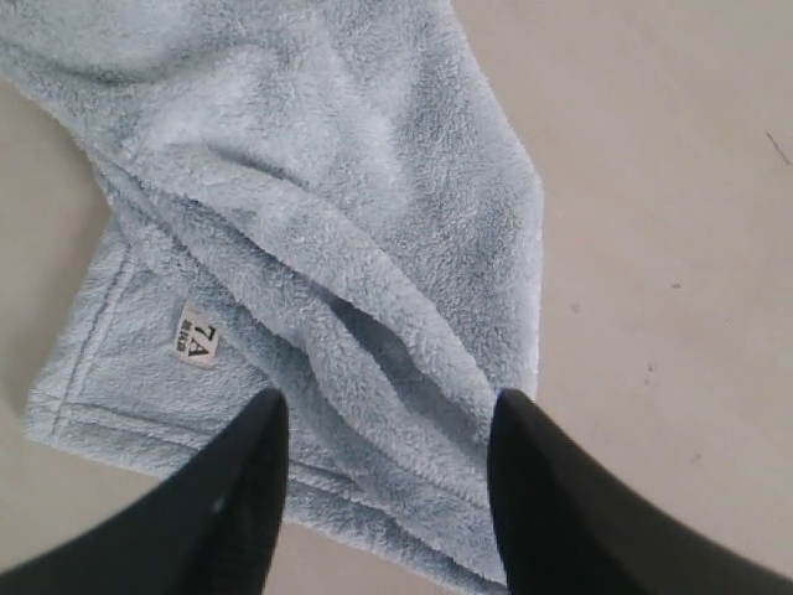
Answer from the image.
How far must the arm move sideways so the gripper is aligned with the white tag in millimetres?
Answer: 87 millimetres to the left.
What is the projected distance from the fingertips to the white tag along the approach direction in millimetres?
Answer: 148 millimetres.
